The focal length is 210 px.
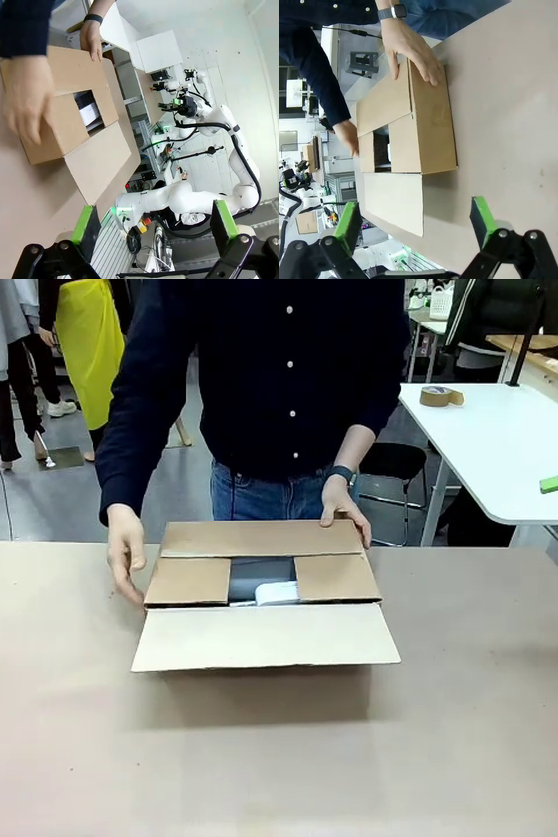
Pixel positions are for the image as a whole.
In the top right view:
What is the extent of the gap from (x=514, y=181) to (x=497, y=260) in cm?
28.3

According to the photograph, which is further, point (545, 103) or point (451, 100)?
point (451, 100)

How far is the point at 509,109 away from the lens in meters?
0.335

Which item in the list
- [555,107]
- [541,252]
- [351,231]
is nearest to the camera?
[541,252]

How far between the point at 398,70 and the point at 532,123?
0.282 m

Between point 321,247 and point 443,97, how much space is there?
39.6 cm

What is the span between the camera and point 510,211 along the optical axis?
0.333 metres

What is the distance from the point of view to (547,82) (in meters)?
0.275

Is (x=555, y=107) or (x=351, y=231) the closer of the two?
(x=351, y=231)

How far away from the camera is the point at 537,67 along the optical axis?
28.6cm

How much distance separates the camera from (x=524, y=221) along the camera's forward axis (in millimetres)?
309

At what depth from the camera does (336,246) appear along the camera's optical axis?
0.087 m

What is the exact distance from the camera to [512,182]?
0.333 m

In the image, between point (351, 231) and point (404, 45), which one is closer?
point (351, 231)

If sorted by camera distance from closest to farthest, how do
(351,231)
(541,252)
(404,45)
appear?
(541,252)
(351,231)
(404,45)

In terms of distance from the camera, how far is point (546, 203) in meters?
0.279

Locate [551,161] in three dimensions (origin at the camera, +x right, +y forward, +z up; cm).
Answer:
(20.1, 27.6, -3.2)

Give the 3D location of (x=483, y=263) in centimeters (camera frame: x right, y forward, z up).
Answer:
(2.9, 7.6, -5.2)

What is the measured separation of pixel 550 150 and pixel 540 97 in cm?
8.1

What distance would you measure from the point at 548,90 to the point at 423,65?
229 mm

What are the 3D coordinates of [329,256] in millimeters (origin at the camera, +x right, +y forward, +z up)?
(-40, 80, -53)

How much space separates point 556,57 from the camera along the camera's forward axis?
25.3 cm
